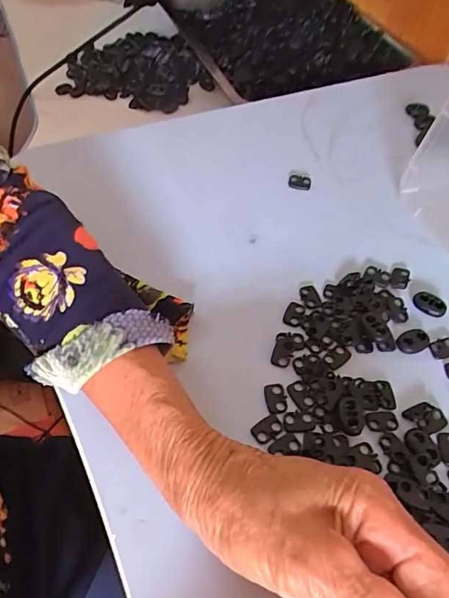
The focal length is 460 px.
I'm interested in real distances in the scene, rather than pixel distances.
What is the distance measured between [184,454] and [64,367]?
8.4 centimetres

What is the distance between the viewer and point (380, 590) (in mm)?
164

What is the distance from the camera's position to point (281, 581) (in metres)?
0.168

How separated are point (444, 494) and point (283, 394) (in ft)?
0.324

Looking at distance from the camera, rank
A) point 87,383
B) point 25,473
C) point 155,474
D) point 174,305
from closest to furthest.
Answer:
1. point 155,474
2. point 87,383
3. point 174,305
4. point 25,473

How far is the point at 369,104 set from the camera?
44.1 centimetres

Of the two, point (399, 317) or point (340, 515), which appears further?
point (399, 317)

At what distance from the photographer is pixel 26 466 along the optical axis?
36.6 cm

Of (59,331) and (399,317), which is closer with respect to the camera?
(59,331)

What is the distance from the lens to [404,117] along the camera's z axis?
443 millimetres

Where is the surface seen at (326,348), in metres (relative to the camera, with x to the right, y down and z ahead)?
(0.065, 0.031, 0.291)

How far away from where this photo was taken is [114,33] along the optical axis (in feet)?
2.197

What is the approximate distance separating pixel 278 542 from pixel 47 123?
0.570m

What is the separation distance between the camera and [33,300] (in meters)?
0.247

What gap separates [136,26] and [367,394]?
636 millimetres

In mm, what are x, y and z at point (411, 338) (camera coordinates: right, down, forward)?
(121, 25, 296)

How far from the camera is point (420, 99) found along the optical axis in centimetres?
44.7

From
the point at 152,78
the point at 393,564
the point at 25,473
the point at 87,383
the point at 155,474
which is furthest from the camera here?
the point at 152,78

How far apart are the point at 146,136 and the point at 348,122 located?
190 mm

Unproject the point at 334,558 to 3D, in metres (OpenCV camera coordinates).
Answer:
(0.040, 0.094, 0.166)

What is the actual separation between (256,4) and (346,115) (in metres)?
0.395

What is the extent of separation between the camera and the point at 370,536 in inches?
6.99

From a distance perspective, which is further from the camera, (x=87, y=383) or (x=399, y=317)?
(x=399, y=317)
